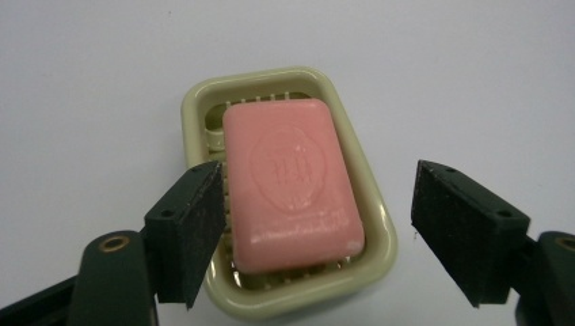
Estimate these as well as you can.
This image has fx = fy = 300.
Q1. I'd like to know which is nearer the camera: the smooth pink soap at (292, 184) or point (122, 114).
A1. The smooth pink soap at (292, 184).

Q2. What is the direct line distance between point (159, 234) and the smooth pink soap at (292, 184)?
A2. 2.6in.

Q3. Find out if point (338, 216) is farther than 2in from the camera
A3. Yes.

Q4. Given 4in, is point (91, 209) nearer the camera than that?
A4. No.

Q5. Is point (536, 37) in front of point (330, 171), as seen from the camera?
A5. No.

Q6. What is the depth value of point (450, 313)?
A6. 5.7in.

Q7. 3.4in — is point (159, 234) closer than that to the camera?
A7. Yes.

